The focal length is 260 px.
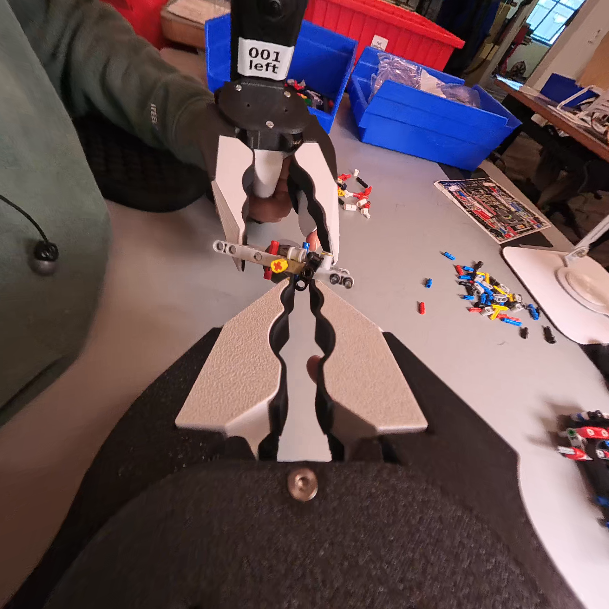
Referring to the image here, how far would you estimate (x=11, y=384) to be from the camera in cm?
14.3

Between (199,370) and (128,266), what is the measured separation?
204 millimetres

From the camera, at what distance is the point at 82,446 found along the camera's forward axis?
6.07 inches

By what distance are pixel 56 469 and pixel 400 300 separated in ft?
0.998

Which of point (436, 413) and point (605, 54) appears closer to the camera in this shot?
point (436, 413)

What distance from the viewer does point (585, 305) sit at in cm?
36.2

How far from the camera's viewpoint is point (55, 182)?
7.30 inches

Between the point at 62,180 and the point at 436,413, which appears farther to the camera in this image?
the point at 62,180

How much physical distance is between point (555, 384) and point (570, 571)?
162mm

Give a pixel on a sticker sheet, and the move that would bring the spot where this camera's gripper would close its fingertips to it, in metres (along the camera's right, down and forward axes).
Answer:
[491,207], offset (0.350, -0.167, 0.327)

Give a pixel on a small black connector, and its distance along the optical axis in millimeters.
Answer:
[302, 280], 148 millimeters

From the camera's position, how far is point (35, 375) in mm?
155

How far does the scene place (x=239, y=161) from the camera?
0.184 meters

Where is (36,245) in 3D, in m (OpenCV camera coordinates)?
(-0.171, -0.038, 0.163)

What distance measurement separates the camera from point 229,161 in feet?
0.596

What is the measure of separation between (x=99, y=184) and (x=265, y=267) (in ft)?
0.756

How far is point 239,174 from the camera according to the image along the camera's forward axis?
0.180 metres

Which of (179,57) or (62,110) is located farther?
(179,57)

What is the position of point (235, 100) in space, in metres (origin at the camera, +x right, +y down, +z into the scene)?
(-0.053, -0.157, 0.196)
